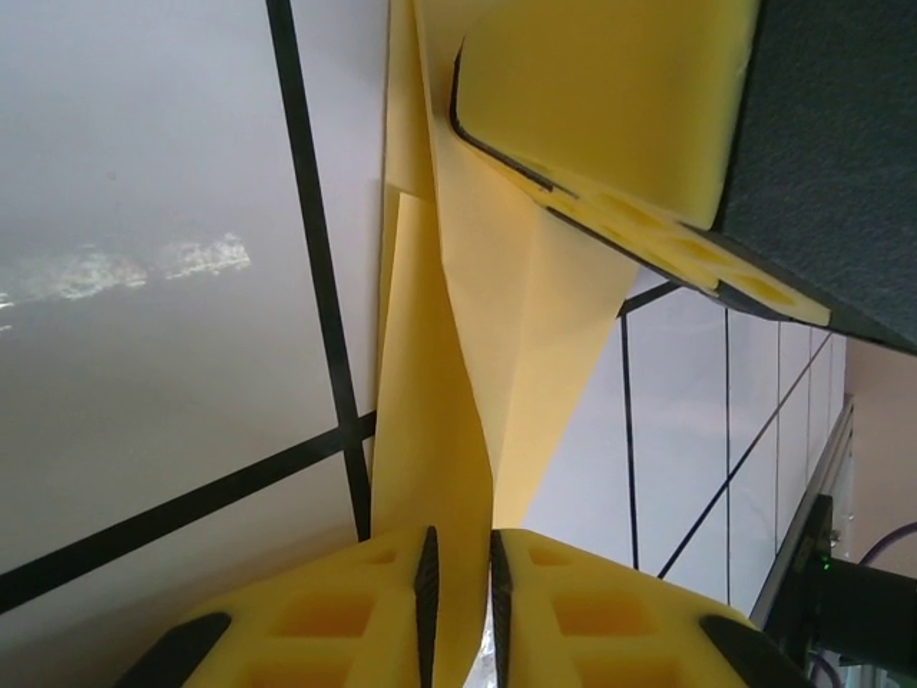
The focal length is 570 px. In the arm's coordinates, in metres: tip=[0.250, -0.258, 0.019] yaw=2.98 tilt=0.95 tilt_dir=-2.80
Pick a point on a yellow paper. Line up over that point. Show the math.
Yellow paper: pixel (431, 476)
Spot straight below the gripper: (419, 538)
Gap right in the image ≈ 0.003 m
Gap up in the image ≈ 0.011 m
Image right, in the arm's axes = (cos(yaw), sin(yaw)) = (cos(2.98), sin(2.98)) = (-0.987, 0.161)
Image up, in the arm's axes = (-sin(yaw), cos(yaw)) = (-0.161, -0.987)
Move = gap right · image right + gap up · image up = 0.003 · (-0.987, 0.161) + 0.011 · (-0.161, -0.987) = (-0.005, -0.010) m
New position = tip + move = (0.250, -0.258) + (-0.005, -0.010) = (0.245, -0.268) m
Distance to move = √((-0.005)² + (-0.010)²) = 0.011 m
Already lined up (within 0.02 m)? 0.011 < 0.02, so yes
